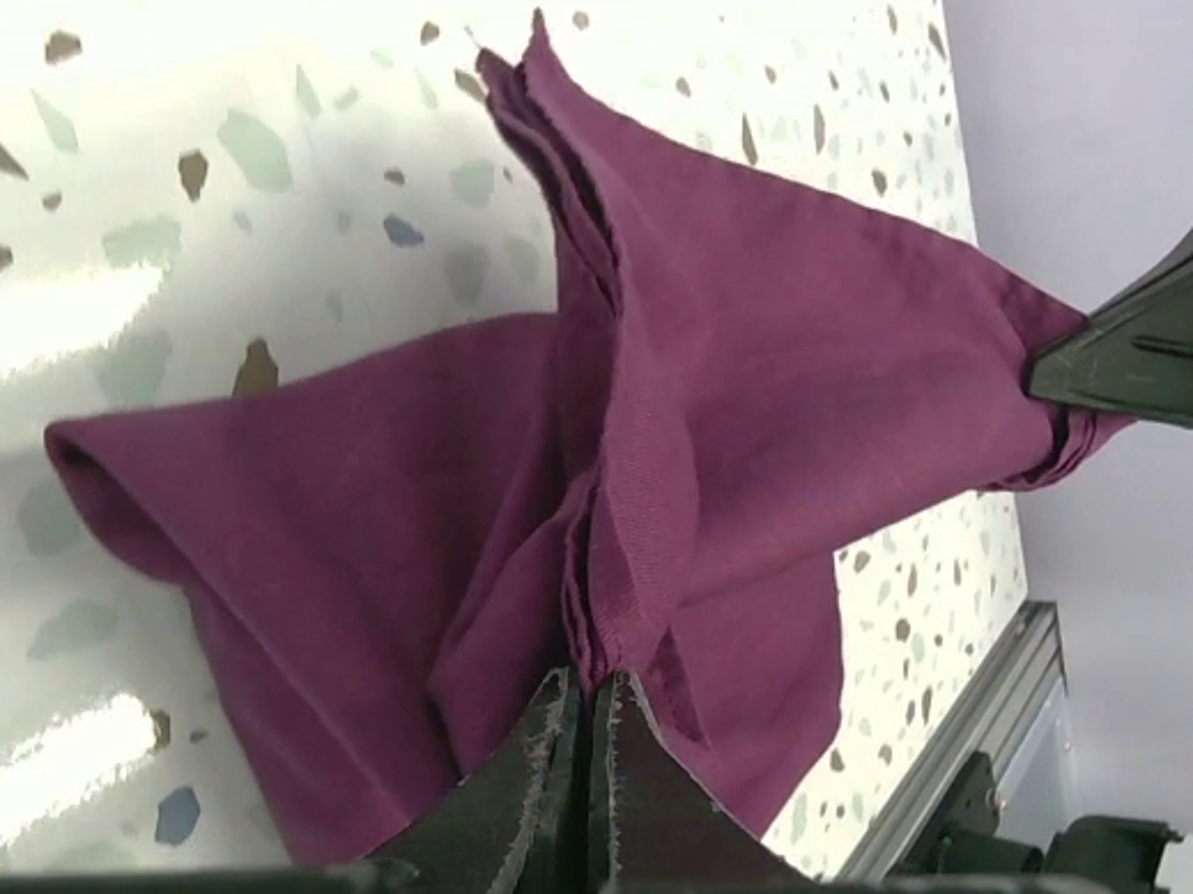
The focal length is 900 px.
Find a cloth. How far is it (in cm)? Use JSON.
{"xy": [619, 479], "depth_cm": 14.1}
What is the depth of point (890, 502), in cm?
25.7
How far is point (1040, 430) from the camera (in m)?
0.291
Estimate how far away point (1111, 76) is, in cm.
60.3
